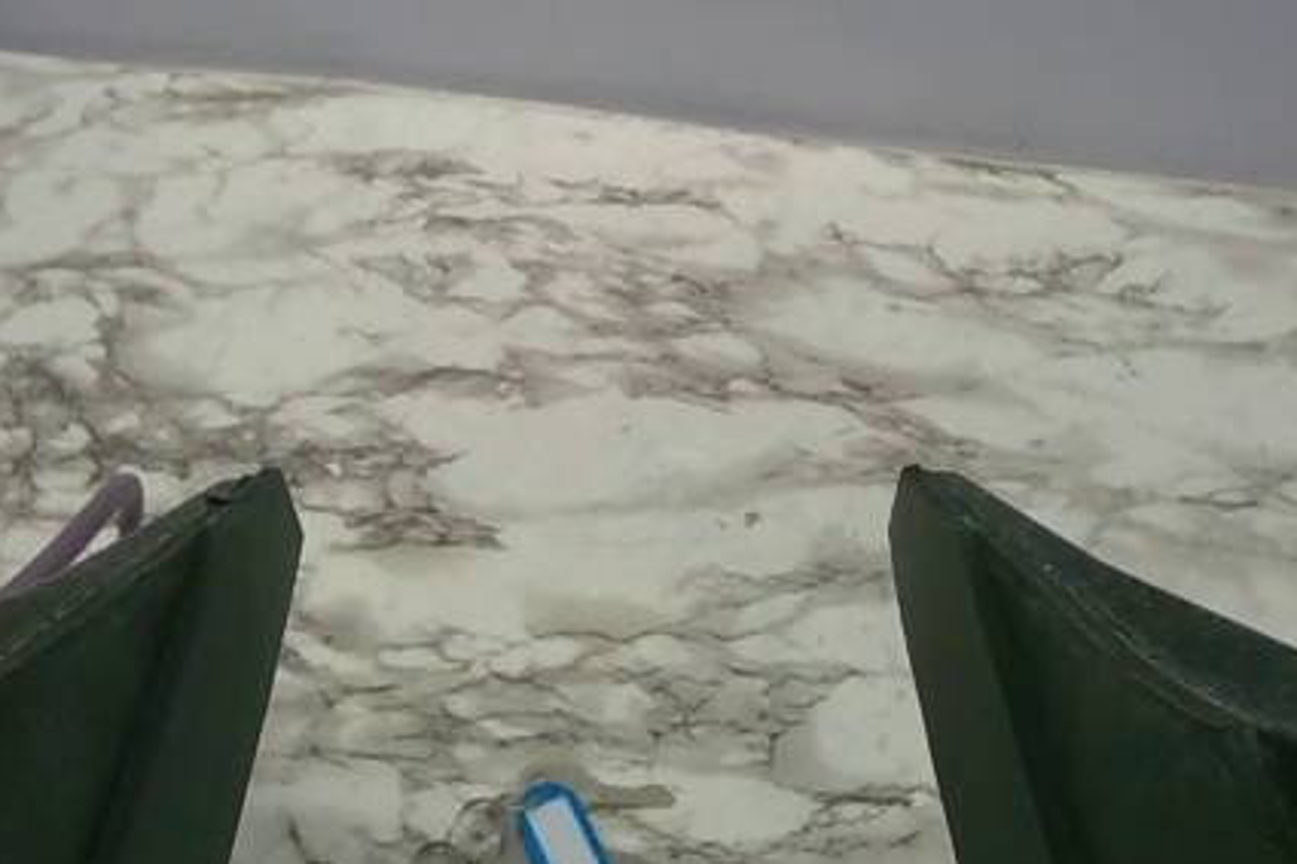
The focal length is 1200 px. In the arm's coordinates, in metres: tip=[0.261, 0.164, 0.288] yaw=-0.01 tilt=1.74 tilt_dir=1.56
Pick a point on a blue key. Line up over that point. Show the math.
Blue key: pixel (559, 853)
Going straight down, the gripper lands: below the image
Error right in the image ~ -0.037 m
Error up in the image ~ 0.092 m
Image right, in the arm's axes = (cos(yaw), sin(yaw)) = (cos(-0.01), sin(-0.01)) = (1.000, -0.010)
Image up, in the arm's axes = (-sin(yaw), cos(yaw)) = (0.010, 1.000)
Move = error right * image right + error up * image up = -0.037 * (1.000, -0.010) + 0.092 * (0.010, 1.000) = (-0.036, 0.092) m
Goal = tip + move = (0.261, 0.164) + (-0.036, 0.092) = (0.225, 0.256) m
Length of the move = sqrt((-0.036)**2 + 0.092**2) = 0.099 m
Lined up to begin with (within 0.02 m)? 0.099 >= 0.02, so no
